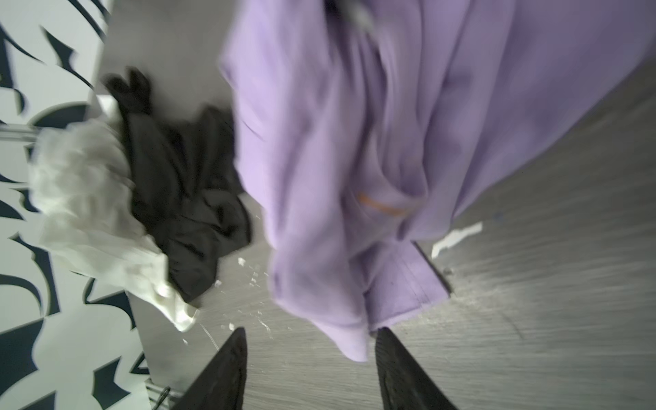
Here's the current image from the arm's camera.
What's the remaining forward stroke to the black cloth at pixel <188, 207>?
20.4 centimeters or so.
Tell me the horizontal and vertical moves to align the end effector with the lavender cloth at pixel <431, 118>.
Go 5.8 centimeters right and 7.4 centimeters up.
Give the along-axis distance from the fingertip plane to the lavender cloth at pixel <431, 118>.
Close to 5.3 centimeters.
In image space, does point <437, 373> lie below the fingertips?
Yes.
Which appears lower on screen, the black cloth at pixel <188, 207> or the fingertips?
In the image, the fingertips appear lower than the black cloth at pixel <188, 207>.
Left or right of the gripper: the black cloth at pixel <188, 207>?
It's left for the black cloth at pixel <188, 207>.
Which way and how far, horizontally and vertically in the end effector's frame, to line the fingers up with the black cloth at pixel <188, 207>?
Go 15.8 centimeters left and 4.6 centimeters down.
